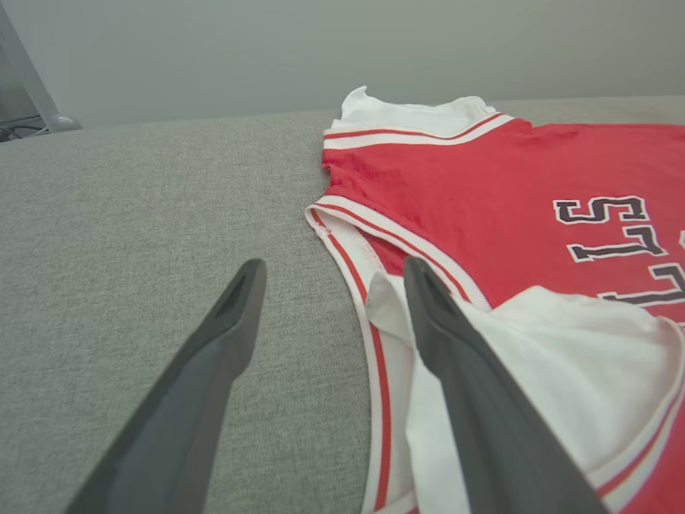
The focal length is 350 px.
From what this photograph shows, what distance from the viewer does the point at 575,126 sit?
0.291 meters

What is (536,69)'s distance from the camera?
0.520m

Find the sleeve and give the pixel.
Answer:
[551,370]

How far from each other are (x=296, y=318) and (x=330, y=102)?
43.1cm

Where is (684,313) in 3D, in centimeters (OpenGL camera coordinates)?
(17.4, -2.9, -18.1)

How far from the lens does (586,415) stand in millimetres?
140

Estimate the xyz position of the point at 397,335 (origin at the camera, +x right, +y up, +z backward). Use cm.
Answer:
(2.4, -3.5, -15.8)

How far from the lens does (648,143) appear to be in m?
0.292

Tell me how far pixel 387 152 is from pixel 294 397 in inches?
6.55

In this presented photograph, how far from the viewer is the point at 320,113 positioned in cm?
29.1

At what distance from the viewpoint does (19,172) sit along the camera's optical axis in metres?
0.220

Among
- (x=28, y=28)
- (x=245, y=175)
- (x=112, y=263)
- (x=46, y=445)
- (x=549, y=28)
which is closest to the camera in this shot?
(x=46, y=445)

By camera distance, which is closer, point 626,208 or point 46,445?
point 46,445

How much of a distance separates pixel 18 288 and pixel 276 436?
0.150m

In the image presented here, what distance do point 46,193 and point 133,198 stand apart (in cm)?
6.1

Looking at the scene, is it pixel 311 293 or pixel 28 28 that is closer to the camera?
pixel 311 293

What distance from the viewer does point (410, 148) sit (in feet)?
0.798

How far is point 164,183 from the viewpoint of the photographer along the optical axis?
21.4 centimetres
